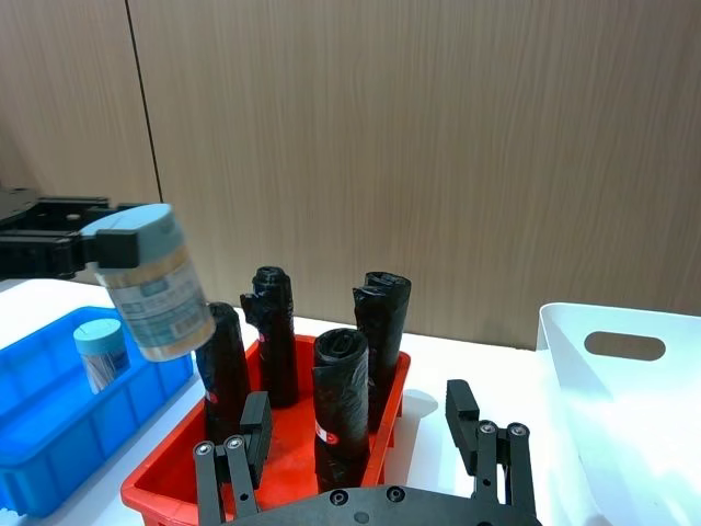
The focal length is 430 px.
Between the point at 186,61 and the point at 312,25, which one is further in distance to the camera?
the point at 186,61

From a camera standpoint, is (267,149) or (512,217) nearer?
(512,217)

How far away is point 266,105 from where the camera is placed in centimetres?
59.2

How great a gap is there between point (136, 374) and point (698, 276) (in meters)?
0.642

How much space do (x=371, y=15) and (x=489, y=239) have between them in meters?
0.311

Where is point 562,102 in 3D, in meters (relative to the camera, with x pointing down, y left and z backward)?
(-0.182, -0.241, -0.483)

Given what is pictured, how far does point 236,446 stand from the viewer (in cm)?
13.5

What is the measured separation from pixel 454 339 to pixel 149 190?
0.536m

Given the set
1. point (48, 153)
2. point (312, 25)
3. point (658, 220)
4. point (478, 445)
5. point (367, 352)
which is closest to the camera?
point (478, 445)

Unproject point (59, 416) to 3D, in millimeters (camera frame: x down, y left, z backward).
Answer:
(174, 326, -483)

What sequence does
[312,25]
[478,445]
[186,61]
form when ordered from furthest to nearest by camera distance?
[186,61], [312,25], [478,445]

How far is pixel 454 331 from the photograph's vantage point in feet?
2.055

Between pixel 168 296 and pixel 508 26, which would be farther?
pixel 508 26

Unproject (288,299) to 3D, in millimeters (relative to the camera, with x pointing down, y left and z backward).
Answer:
(37, 62, -447)

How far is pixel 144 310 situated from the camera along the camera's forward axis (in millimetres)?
233

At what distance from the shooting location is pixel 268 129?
1.979ft

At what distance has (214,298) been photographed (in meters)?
0.741

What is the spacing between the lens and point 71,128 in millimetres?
703

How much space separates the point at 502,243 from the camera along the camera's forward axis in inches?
22.05

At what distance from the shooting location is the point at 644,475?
40.1cm

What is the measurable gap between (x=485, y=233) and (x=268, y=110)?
13.30 inches

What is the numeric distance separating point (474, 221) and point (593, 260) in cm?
15.1

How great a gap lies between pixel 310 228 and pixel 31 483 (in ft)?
1.385
